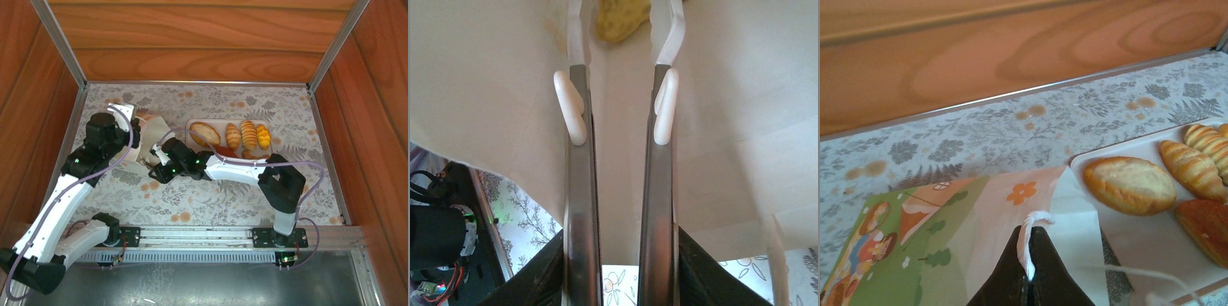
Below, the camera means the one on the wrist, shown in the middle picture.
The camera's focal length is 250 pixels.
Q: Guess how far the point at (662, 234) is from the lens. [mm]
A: 76 millimeters
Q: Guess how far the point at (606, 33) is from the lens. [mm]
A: 214 millimeters
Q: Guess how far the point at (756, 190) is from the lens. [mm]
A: 165 millimeters
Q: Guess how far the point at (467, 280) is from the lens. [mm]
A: 261 millimeters
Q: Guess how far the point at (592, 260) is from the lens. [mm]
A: 74 millimeters
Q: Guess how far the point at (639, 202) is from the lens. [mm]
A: 201 millimeters
